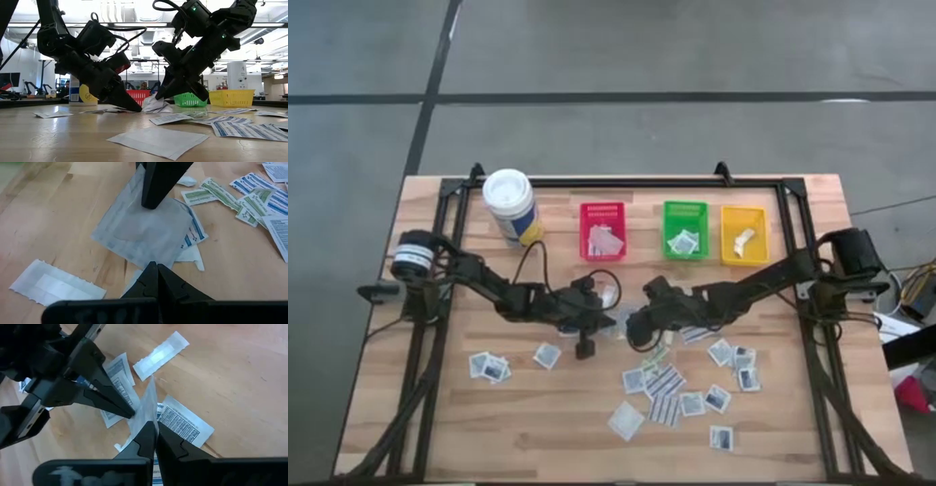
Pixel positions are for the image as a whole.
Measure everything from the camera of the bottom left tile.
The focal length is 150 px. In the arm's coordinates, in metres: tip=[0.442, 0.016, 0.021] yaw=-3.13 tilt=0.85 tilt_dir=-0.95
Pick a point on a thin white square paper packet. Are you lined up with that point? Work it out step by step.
Thin white square paper packet: at (144, 409)
Going straight down, the gripper lands at: (170, 432)
Offset right in the image ~ -0.023 m
Offset up in the image ~ 0.023 m
Image right, in the arm's axes = (cos(yaw), sin(yaw)) = (cos(-3.13), sin(-3.13)) = (-1.000, -0.012)
Image up, in the arm's axes = (-sin(yaw), cos(yaw)) = (0.012, -1.000)
Move = offset right * image right + offset up * image up = -0.023 * (-1.000, -0.012) + 0.023 * (0.012, -1.000) = (0.023, -0.023) m
New position = tip + move = (0.442, 0.016) + (0.023, -0.023) = (0.465, -0.007) m
Distance to move = sqrt(0.023**2 + (-0.023)**2) = 0.033 m
Lined up (within 0.02 m)? 0.033 >= 0.02, so no
